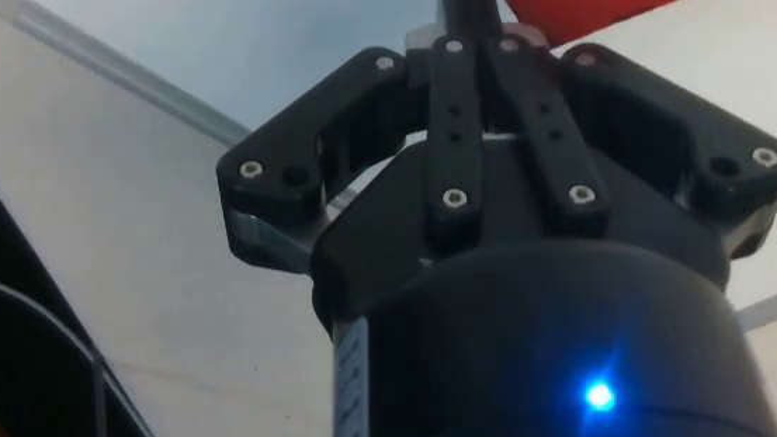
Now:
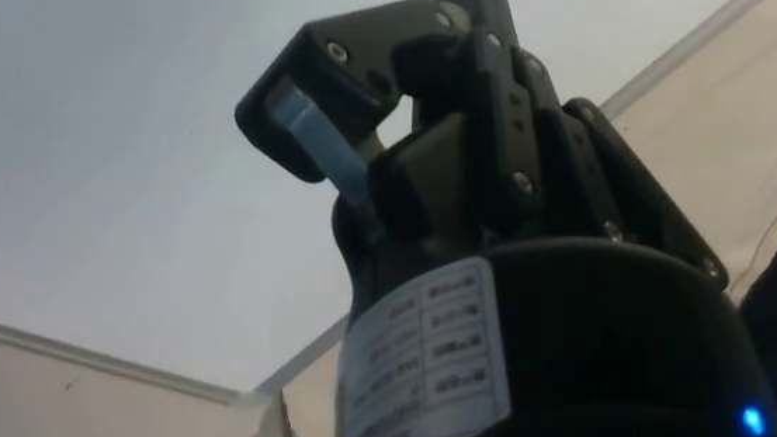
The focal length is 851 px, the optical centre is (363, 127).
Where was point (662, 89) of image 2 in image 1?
out of view
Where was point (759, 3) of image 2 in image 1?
out of view
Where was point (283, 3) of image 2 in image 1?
out of view
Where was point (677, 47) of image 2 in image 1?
out of view
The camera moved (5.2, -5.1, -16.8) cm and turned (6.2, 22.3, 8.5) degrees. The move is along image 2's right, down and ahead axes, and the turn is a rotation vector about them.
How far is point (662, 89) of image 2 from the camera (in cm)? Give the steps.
Same point in image 1: out of view, so can't triangulate
Depth by eye ≈ 54.1 cm
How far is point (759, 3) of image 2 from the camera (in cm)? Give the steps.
Same point in image 1: out of view, so can't triangulate
Depth by eye ≈ 51.1 cm
